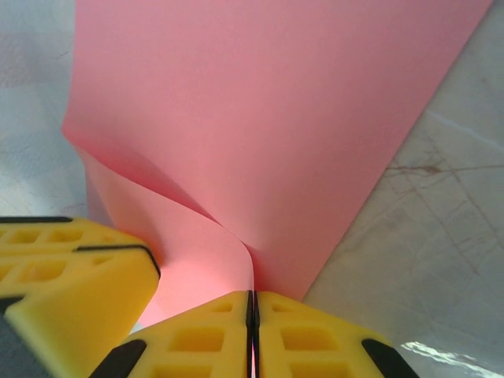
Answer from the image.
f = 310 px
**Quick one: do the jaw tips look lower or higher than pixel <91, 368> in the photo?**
higher

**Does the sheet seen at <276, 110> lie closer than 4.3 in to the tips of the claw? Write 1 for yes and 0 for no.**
1

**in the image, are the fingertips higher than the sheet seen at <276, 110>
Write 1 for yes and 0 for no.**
0

